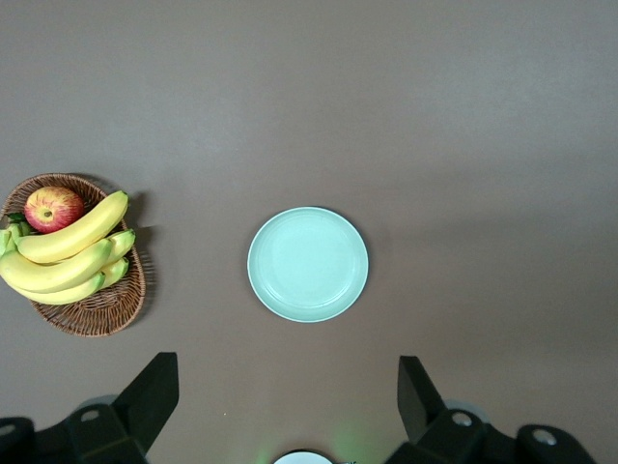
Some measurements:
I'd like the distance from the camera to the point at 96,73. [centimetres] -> About 57.2 centimetres.
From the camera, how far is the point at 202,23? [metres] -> About 0.558 metres.
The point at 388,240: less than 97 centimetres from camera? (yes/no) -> Yes.
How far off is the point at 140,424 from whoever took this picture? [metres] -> About 0.118 metres.
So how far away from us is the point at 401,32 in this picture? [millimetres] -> About 564 millimetres.
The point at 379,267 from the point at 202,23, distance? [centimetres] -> About 47.5 centimetres.
